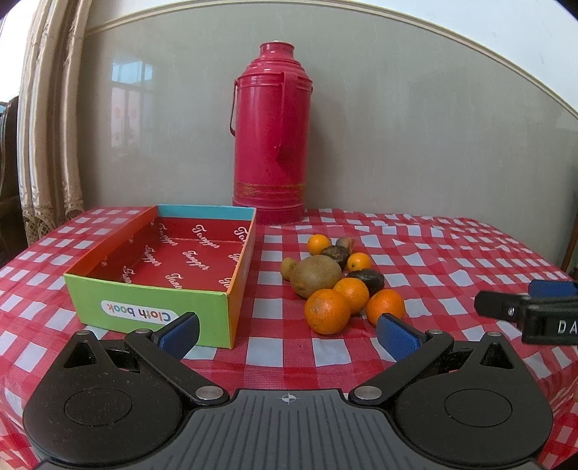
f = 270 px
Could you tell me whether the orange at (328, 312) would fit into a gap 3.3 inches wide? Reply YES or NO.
YES
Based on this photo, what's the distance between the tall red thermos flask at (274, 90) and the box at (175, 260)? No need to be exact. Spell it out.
thirteen inches
